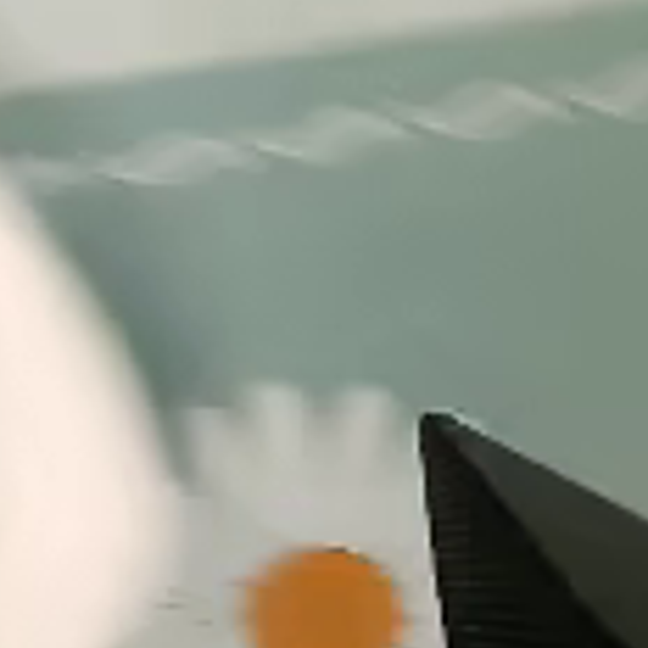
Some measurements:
The range from the camera to point (x=405, y=53) is 28.3 centimetres.
The segment joining point (x=427, y=293) and point (x=142, y=444) has a length of 7.2 centimetres.
Measured from the camera, point (x=53, y=13) is 26.6 centimetres away.
Point (x=427, y=293) is at a depth of 30.3 centimetres.
Point (x=477, y=254) appears at a camera distance of 30.2 centimetres.
The distance separating point (x=53, y=13) and point (x=405, y=53) is roughly 7.4 centimetres.
